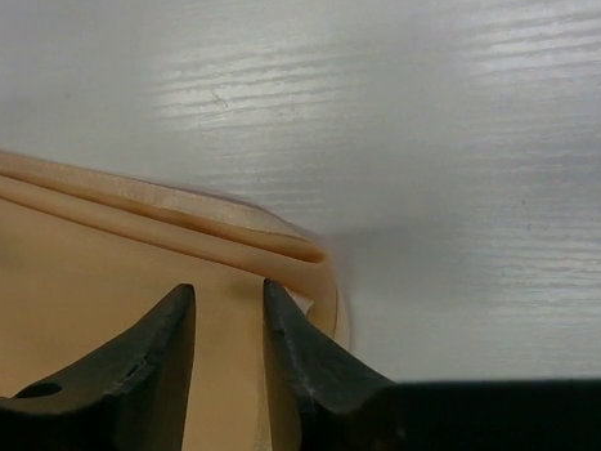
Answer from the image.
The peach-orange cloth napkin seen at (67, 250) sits 0.085 meters from the gripper's fingertips.
